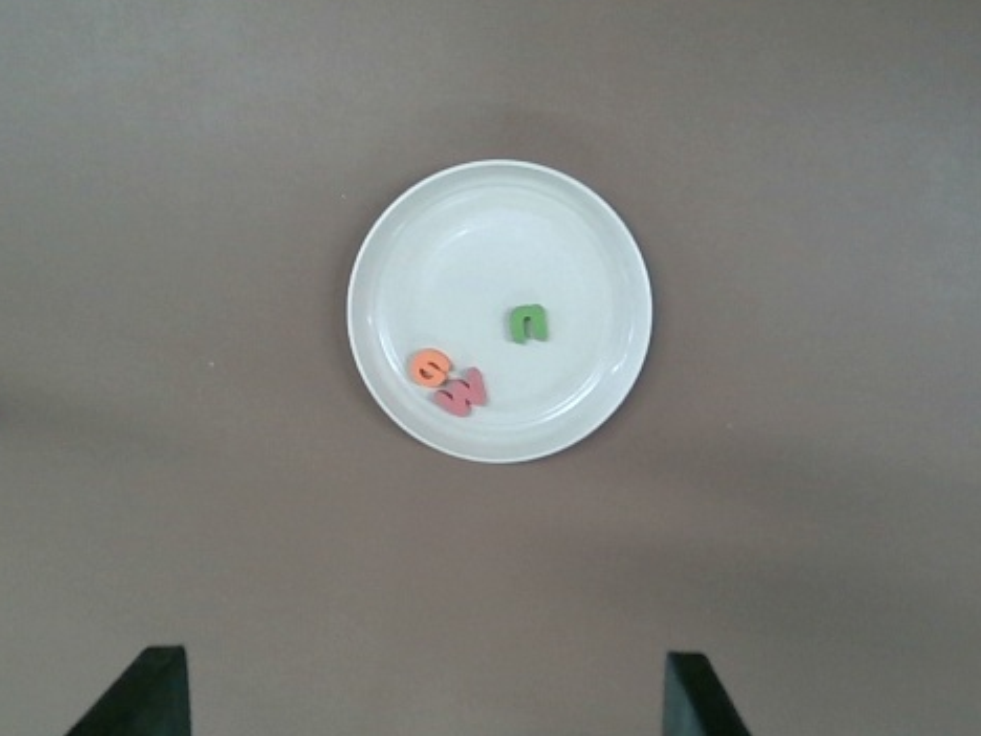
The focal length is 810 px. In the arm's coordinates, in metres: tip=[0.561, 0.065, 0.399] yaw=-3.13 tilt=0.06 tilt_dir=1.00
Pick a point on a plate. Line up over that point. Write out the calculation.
Plate: pixel (485, 240)
Going straight down, the gripper lands at: (485, 365)
Offset right in the picture ≈ 0.001 m
Offset up in the picture ≈ 0.084 m
Picture right, in the arm's axes = (cos(yaw), sin(yaw)) = (cos(-3.13), sin(-3.13)) = (-1.000, -0.012)
Picture up, in the arm's axes = (-sin(yaw), cos(yaw)) = (0.012, -1.000)
Move = offset right × picture right + offset up × picture up = 0.001 × (-1.000, -0.012) + 0.084 × (0.012, -1.000) = (0.000, -0.084) m
New position = tip + move = (0.561, 0.065) + (0.000, -0.084) = (0.561, -0.019) m
Distance to move = √(0.000² + (-0.084)²) = 0.084 m
Lined up before moving (within 0.02 m)? 0.084 ≥ 0.02, so no
